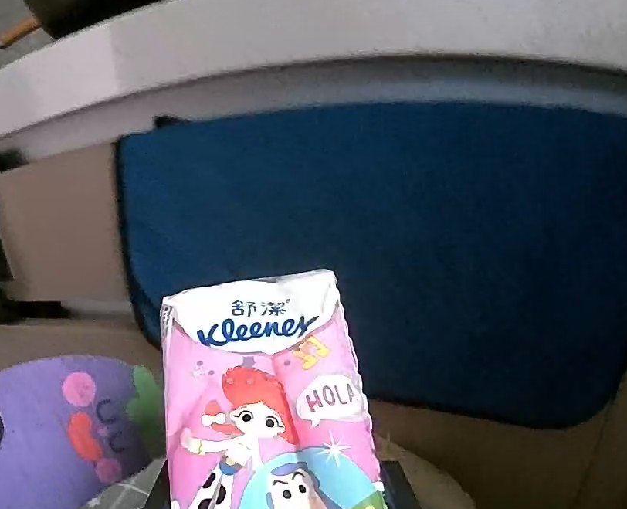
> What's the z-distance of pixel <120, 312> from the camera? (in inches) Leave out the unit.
14.9
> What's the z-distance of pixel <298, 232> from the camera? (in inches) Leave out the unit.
11.7
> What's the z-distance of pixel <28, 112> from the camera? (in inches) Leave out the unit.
11.4
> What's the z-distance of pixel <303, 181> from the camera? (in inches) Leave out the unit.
11.2
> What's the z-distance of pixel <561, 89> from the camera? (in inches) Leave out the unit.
9.2
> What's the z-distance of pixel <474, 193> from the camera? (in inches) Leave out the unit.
10.3
